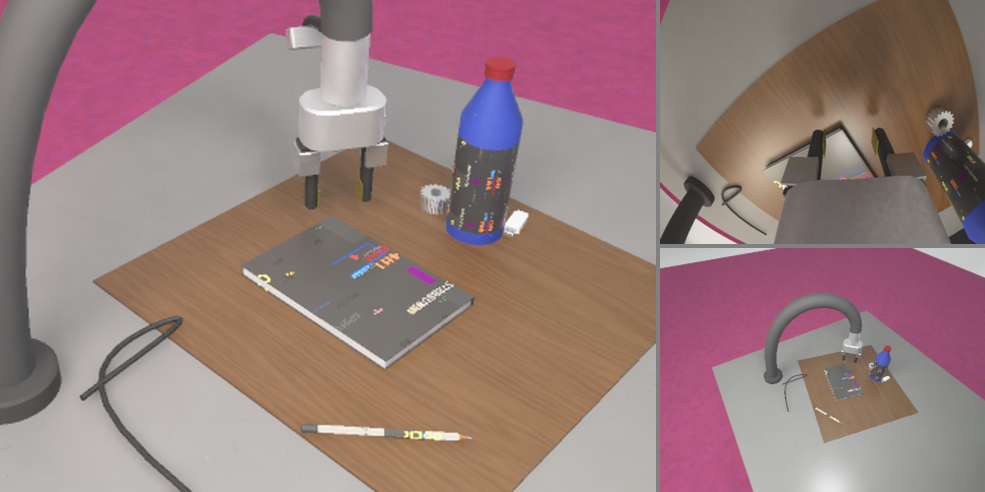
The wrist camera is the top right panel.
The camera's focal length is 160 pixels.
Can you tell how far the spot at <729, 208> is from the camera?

About 30.9 cm.

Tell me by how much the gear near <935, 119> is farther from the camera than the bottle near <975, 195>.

About 6.5 cm.

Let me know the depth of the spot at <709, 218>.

About 39.2 cm.

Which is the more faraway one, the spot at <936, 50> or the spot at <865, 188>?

The spot at <936, 50>.

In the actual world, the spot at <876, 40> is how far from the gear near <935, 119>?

About 11.3 cm.

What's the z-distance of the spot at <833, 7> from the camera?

About 13.5 cm.

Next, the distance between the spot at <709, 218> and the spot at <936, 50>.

About 71.3 cm.

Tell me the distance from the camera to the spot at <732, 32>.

About 15.1 cm.

